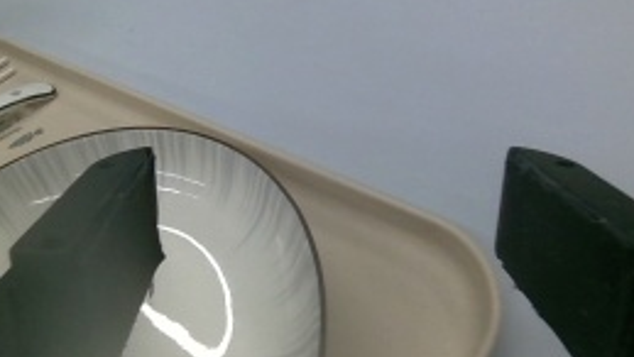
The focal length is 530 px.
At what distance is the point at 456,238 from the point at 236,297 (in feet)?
0.267

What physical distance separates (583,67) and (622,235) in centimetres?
20.7

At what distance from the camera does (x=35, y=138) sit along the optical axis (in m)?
0.278

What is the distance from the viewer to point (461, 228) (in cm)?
20.4

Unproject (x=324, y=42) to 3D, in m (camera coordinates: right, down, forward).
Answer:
(0.004, -0.076, 0.295)

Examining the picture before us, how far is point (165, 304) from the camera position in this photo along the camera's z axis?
19.9 cm

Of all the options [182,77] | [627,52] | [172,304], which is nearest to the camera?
[172,304]

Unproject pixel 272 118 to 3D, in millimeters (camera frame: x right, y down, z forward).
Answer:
(-22, -30, 260)

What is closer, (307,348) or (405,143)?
(307,348)

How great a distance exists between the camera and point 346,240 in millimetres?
205

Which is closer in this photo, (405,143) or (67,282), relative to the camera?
(67,282)

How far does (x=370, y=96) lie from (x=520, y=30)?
8.6 cm

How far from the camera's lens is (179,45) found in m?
0.319

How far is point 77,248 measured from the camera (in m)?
0.067

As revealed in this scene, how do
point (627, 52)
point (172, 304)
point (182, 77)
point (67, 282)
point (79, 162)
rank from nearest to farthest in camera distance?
point (67, 282), point (172, 304), point (79, 162), point (627, 52), point (182, 77)

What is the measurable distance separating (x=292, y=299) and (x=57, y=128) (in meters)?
0.173

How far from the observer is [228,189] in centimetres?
22.6

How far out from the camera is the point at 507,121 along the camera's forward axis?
23.5 centimetres

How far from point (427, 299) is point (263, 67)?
16.1 cm

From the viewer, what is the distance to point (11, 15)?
386 mm

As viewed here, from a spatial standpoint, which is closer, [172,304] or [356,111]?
[172,304]

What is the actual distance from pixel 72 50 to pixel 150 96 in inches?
4.27

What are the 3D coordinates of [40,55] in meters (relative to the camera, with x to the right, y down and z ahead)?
(-0.172, -0.077, 0.315)
